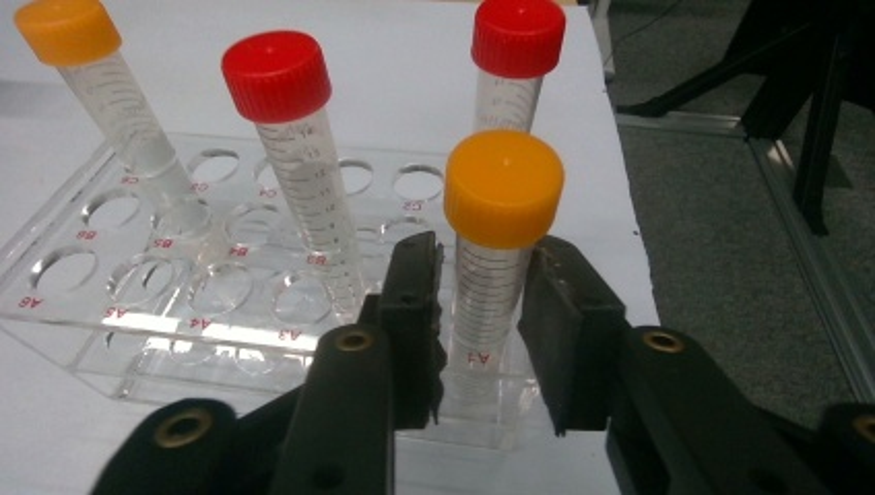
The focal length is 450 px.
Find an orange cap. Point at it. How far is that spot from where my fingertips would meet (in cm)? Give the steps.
Where the fingertips would meet: pixel (472, 273), depth ≈ 11.2 cm
Orange cap: pixel (506, 174), depth ≈ 6.4 cm
Forward = object depth - fingertip depth = 6.4 - 11.2 = -4.8 cm
Right of the fingertips ≈ 0.1 cm
Down from the fingertips ≈ -1.7 cm
Distance = √(forward² + right² + down²) = √((-4.8)² + 0.1² + (-1.7)²) = 5.1 cm
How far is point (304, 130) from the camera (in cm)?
9.8
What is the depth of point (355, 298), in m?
0.126
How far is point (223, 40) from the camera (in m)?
0.347
